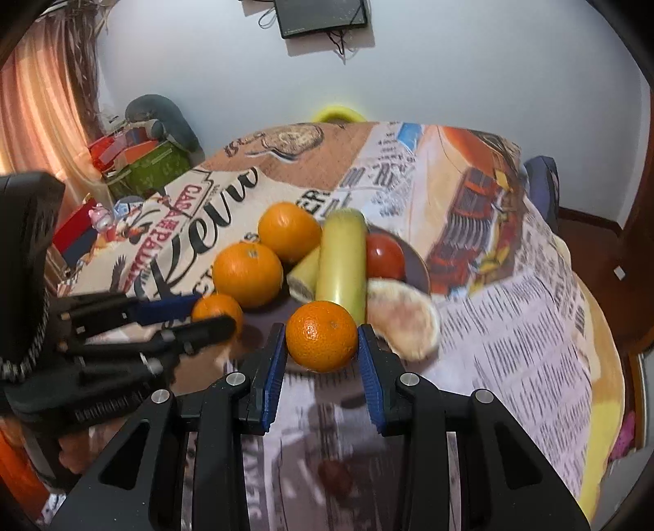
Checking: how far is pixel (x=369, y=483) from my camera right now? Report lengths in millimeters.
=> 117 mm.
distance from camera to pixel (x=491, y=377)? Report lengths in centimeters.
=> 14.6 cm.
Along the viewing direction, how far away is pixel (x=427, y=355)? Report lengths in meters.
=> 0.140 m.
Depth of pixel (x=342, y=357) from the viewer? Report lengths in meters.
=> 0.104 m.
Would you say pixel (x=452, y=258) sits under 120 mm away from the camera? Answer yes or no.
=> No.
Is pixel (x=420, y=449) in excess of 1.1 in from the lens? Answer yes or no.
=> Yes.
